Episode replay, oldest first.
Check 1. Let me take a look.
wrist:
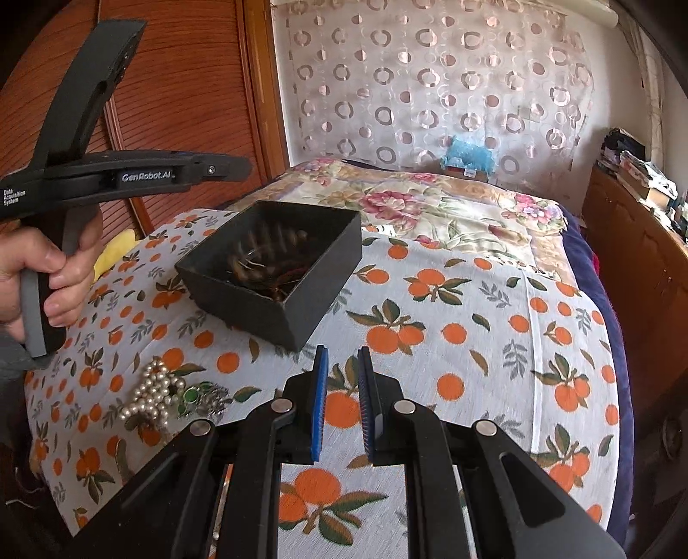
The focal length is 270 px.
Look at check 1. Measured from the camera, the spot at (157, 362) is 7.3 in away.
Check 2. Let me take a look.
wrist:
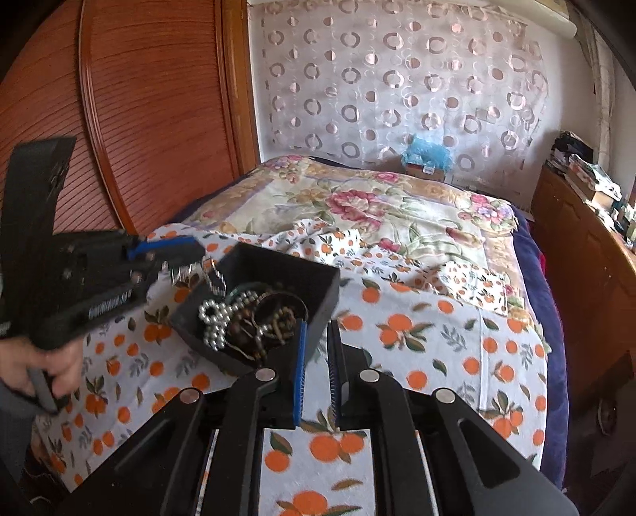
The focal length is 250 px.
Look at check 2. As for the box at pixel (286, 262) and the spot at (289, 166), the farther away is the spot at (289, 166).
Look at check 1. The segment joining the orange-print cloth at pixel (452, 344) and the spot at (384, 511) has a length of 5.2 in.
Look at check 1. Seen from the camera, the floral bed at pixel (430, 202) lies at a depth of 39.3 in.
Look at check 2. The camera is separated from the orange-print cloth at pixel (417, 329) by 9.7 in.
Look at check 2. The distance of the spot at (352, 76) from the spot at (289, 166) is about 38.9 in.
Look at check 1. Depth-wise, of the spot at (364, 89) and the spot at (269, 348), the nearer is the spot at (269, 348).
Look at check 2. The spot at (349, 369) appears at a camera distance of 3.3 in.
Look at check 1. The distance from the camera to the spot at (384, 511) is 4.3 in.
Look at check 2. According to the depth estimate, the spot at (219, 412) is 2.5 in from the camera.
